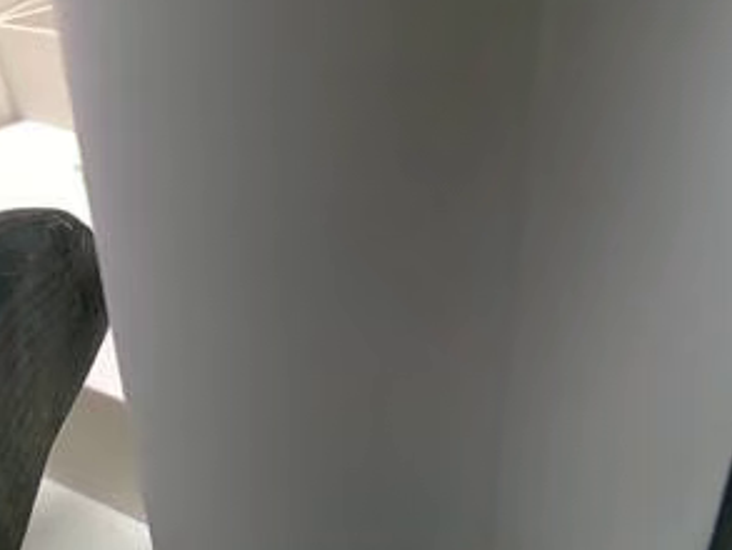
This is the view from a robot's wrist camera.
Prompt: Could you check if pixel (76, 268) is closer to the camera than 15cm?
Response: yes

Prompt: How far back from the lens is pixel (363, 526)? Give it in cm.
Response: 6cm

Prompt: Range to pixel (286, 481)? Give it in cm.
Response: 6cm

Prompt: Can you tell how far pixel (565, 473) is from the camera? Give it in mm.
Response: 63mm

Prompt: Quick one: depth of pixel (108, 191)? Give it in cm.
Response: 6cm

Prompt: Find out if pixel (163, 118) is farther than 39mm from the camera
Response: yes

